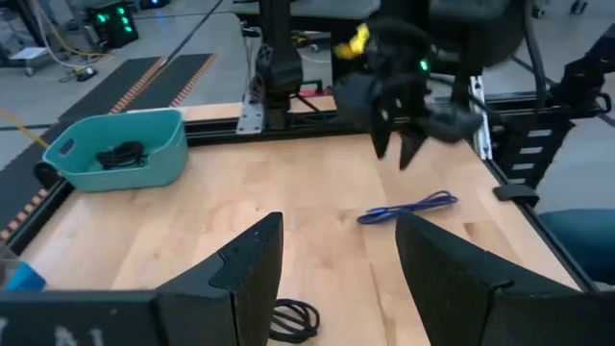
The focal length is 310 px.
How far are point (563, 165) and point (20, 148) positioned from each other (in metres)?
3.607

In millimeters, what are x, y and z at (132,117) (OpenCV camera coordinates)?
(-335, -110, 583)

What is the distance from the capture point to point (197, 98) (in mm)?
2690

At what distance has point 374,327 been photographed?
1.085 ft

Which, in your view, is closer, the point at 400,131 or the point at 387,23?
the point at 387,23

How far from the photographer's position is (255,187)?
0.516 metres

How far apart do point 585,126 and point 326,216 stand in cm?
247.0

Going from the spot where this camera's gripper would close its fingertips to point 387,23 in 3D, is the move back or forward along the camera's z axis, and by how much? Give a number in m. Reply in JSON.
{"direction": "forward", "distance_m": 0.191}

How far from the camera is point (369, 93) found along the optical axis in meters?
0.306

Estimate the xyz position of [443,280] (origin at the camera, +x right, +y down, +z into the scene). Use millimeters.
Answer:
(32, 25, 75)

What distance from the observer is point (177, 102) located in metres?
2.664

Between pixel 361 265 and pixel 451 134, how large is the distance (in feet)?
0.633

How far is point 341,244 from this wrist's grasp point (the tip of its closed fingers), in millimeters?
318

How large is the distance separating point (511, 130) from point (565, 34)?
149.74 inches

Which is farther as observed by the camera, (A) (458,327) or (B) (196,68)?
(B) (196,68)

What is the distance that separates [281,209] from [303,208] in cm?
3.4

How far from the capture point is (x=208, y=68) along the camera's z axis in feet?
10.518

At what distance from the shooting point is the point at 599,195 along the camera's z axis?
1598mm

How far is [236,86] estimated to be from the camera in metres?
2.834

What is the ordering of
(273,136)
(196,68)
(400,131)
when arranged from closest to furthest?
(400,131) → (273,136) → (196,68)

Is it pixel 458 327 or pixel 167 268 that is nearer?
pixel 458 327

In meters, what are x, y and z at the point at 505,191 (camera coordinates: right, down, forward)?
(0.294, 0.024, 0.464)

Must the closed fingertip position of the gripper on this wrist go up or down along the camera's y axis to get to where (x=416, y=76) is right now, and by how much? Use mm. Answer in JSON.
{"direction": "up", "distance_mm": 121}

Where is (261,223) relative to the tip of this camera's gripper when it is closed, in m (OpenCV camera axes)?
(-0.025, -0.004, -0.013)

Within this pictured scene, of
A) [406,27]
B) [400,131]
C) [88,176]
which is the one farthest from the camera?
[88,176]

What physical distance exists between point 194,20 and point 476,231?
534.6 centimetres

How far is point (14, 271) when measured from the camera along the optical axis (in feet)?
1.176
